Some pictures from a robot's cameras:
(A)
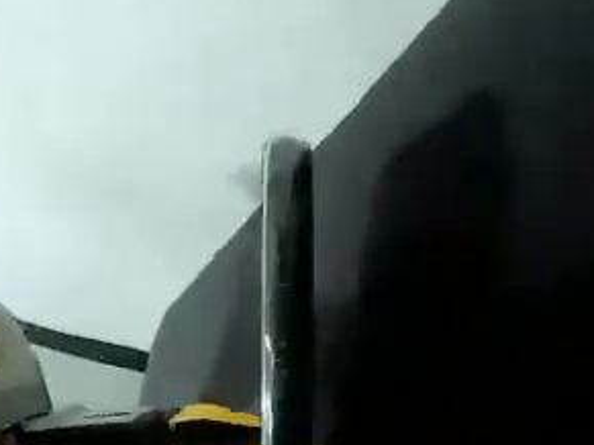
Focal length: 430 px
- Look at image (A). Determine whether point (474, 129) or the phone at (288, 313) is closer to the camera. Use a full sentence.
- Looking at point (474, 129) and the phone at (288, 313), the camera sits closer to the phone at (288, 313).
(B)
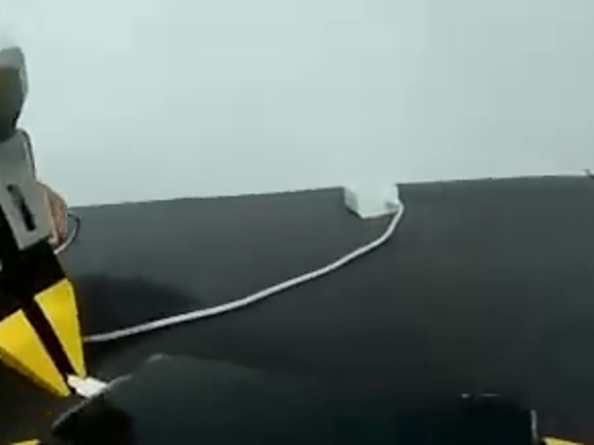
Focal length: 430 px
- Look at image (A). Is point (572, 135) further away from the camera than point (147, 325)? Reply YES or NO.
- NO.
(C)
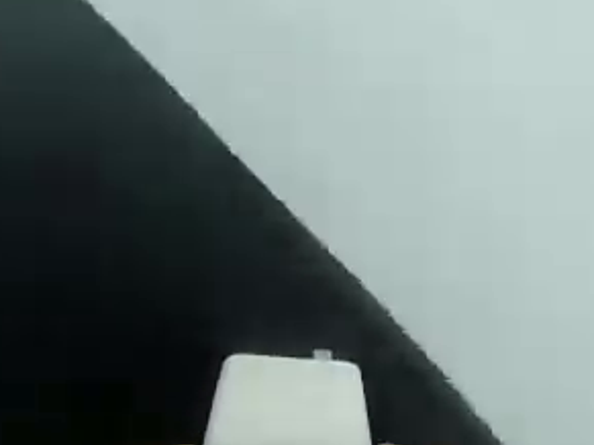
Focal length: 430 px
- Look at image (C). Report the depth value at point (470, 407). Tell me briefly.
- The distance between the lens and point (470, 407) is 244 mm.
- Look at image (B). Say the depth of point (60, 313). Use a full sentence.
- From where the picture was taken, point (60, 313) is about 177 mm away.
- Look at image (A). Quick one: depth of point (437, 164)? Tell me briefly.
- From the lens, point (437, 164) is about 147 mm away.
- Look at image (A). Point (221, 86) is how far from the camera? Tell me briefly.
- The depth of point (221, 86) is 233 mm.
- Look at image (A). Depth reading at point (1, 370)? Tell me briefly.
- The z-distance from the camera to point (1, 370) is 149 mm.
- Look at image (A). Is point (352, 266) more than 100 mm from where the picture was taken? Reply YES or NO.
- YES.
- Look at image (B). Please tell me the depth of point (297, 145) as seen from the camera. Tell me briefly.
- Along the camera's viewing axis, point (297, 145) is 606 mm out.
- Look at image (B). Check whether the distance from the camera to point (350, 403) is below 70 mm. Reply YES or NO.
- NO.
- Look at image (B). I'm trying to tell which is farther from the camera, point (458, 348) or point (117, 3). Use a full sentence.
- Between point (458, 348) and point (117, 3), the one lying at greater depth is point (117, 3).
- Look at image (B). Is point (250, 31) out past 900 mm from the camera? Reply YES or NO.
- NO.
